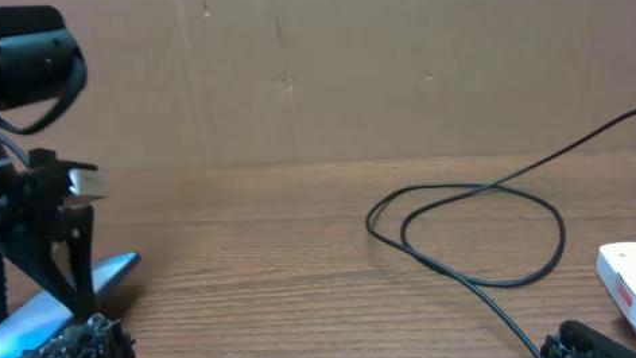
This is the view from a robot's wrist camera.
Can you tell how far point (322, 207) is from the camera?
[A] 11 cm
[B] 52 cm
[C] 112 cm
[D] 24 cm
B
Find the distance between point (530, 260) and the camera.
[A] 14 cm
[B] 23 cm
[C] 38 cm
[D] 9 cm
C
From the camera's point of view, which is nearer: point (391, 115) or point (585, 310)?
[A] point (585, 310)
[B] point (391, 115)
A
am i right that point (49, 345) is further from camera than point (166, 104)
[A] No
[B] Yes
A
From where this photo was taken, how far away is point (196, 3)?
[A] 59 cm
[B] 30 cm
A
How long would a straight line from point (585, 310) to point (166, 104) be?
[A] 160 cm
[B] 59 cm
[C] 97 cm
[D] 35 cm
B
